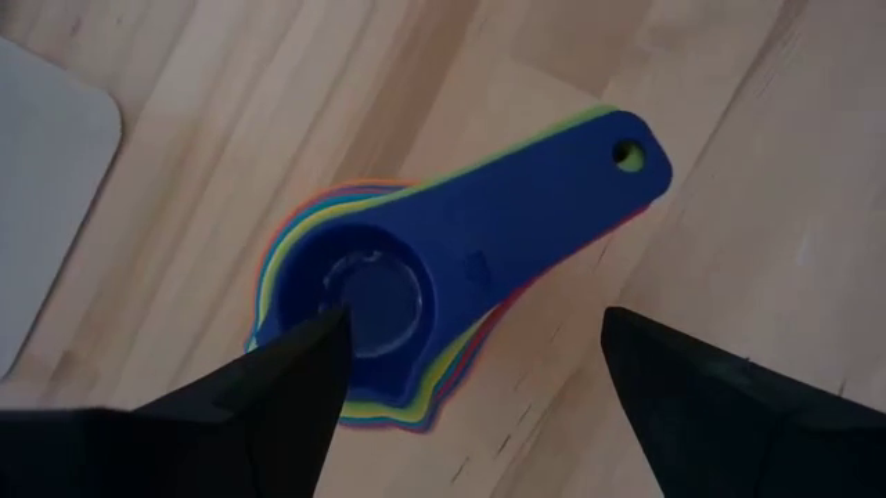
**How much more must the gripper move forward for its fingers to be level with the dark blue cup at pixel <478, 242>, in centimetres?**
2.4 cm

